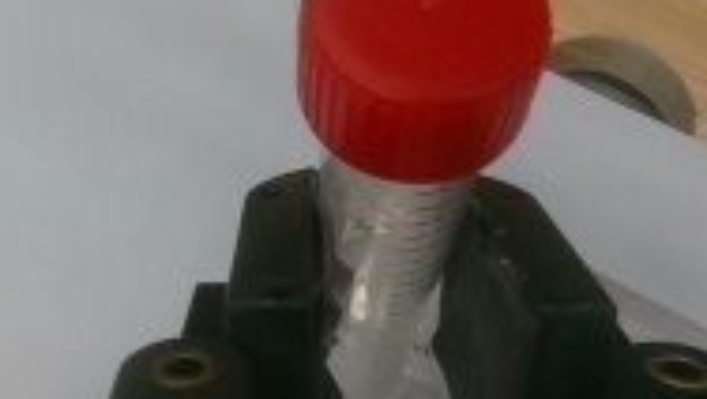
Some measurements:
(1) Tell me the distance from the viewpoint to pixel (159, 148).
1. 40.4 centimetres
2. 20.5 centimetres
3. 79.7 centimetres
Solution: 2
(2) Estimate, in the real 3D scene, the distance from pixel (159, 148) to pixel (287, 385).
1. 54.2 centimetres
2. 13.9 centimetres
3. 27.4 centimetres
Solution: 2
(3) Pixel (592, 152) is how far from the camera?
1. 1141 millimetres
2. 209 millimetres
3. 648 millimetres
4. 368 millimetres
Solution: 2
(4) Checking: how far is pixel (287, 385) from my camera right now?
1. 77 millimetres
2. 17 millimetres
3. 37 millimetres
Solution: 1
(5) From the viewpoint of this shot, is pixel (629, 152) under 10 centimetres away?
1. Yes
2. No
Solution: 2
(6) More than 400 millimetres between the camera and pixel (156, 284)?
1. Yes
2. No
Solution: 2
